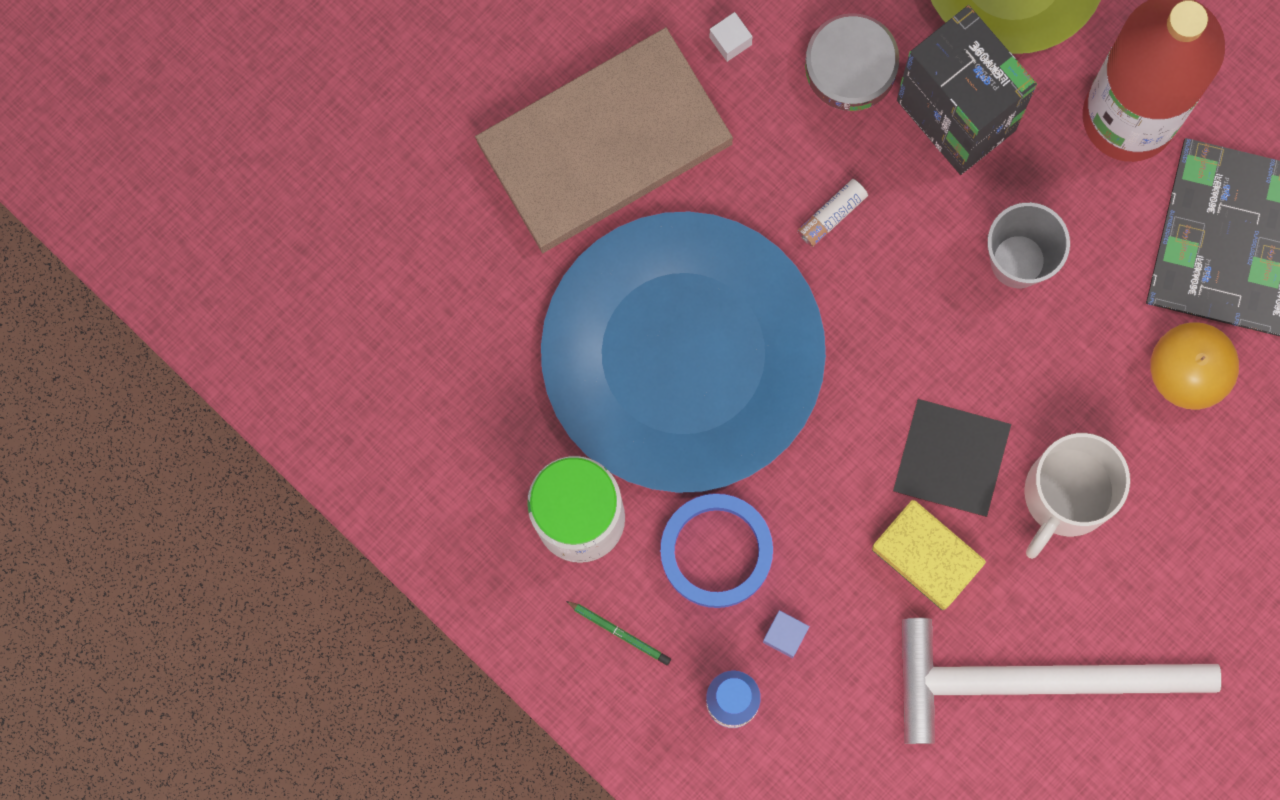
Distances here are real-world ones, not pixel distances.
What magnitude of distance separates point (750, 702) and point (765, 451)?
9.62 inches

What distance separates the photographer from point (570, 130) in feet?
8.317

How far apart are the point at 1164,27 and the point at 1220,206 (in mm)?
306

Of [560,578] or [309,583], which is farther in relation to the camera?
[309,583]

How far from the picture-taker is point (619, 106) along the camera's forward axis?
253.7cm

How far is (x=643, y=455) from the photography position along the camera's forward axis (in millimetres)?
2507

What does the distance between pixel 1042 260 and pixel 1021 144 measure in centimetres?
11.1

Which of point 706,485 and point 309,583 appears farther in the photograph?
point 309,583

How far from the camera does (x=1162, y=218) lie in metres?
2.541

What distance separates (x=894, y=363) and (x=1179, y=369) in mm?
256

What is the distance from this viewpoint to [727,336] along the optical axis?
8.297 feet

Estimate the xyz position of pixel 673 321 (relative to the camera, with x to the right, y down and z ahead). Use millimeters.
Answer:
(31, -72, 2532)

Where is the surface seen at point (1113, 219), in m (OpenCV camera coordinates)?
(0.433, -0.165, 2.541)

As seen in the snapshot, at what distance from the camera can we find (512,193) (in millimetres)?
2527

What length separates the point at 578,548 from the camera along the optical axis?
237.9 cm

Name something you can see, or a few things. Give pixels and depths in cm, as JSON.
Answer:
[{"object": "bottle", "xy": [733, 699], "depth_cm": 236.8}, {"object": "cube", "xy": [730, 36], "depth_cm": 254.6}]

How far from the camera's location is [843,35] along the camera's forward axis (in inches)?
99.88
